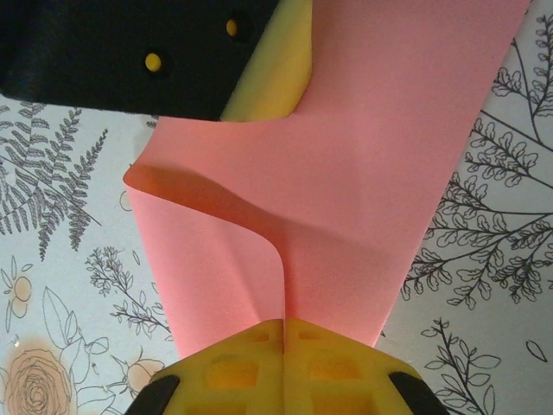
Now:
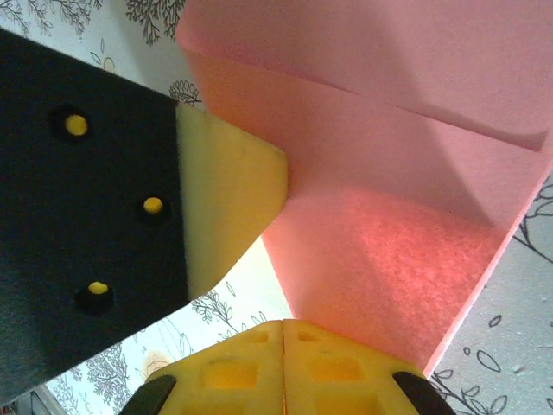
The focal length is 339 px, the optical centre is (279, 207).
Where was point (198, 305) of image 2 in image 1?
[98, 278]
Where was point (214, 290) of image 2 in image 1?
[119, 261]
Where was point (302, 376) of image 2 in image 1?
on the gripper
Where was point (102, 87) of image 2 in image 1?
moved
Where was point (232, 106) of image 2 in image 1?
hidden
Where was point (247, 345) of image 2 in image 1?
on the gripper
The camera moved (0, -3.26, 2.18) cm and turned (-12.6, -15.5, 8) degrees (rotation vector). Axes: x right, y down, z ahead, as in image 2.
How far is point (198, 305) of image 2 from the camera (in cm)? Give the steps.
Same point in image 1: (98, 278)
Lens distortion: small
Without the rotation = (98, 278) rotated by (12.6, 15.5, -8) degrees = (211, 215)
Disparity in y = 215 - 305 = -90 px
Pixels from centre = 215 - 207 = 8 px
Depth = (focal length · move down - pixels from centre · move ahead) / disparity = (339 · (-3.26) - 8 · 2.18) / (-90) = (-1105.14 - 17.44) / (-90) = -1122.58 / (-90) = 12.5 cm
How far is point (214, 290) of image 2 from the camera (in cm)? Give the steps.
Same point in image 1: (119, 261)
Lens distortion: small
Without the rotation = (119, 261) rotated by (12.6, 15.5, -8) degrees = (225, 198)
Disparity in y = 198 - 290 = -92 px
Pixels from centre = 198 - 207 = -9 px
Depth = (focal length · move down - pixels from centre · move ahead) / disparity = (339 · (-3.26) - (-9) · 2.18) / (-92) = (-1105.14 - (-19.62)) / (-92) = -1085.52 / (-92) = 11.8 cm
